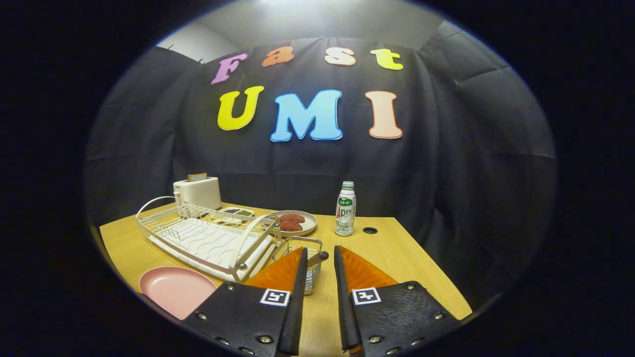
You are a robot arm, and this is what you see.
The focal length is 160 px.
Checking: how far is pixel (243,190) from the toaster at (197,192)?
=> 26.7 centimeters
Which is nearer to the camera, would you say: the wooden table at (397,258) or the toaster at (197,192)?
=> the wooden table
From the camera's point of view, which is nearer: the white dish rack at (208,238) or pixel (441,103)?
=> the white dish rack at (208,238)
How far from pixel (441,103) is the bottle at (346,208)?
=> 79.2 centimeters
